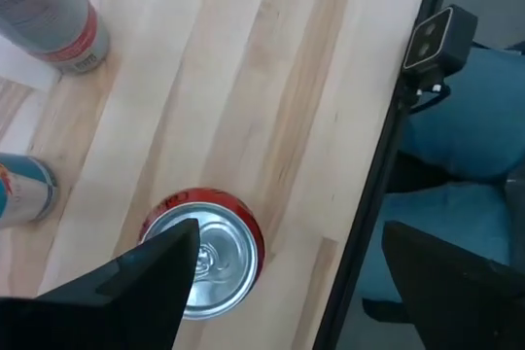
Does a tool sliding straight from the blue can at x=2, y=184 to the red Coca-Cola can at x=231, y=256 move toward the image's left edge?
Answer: no
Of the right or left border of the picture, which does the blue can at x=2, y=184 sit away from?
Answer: right
